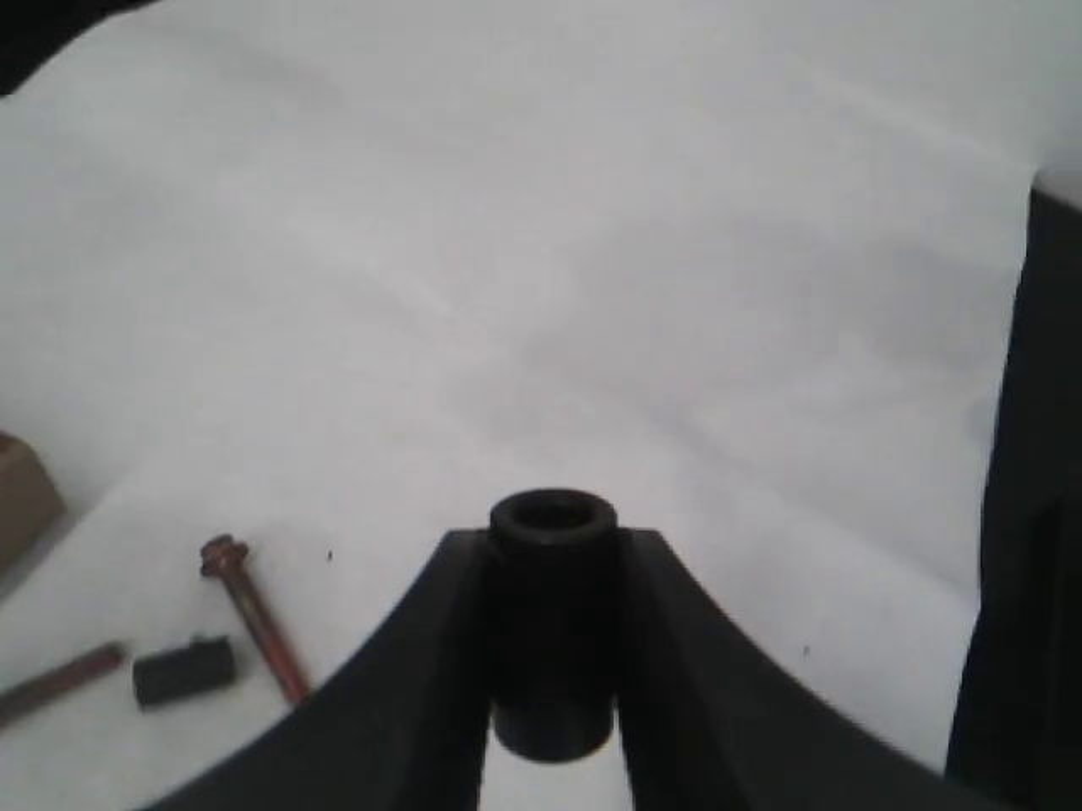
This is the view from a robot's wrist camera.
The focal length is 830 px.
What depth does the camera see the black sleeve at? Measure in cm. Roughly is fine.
10
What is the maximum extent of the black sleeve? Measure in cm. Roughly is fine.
3
